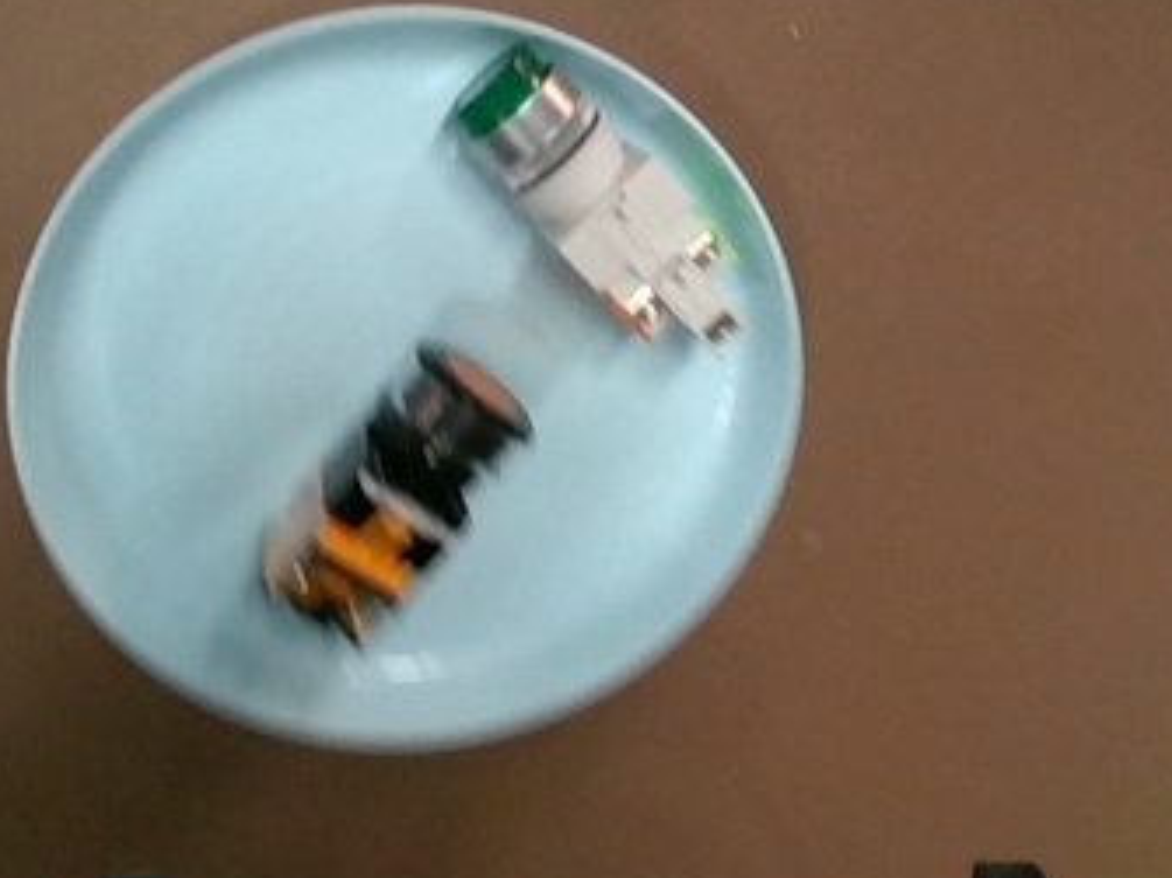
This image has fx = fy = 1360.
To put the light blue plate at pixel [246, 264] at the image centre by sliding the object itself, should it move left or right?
right
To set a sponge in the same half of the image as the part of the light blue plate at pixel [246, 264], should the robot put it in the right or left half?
left
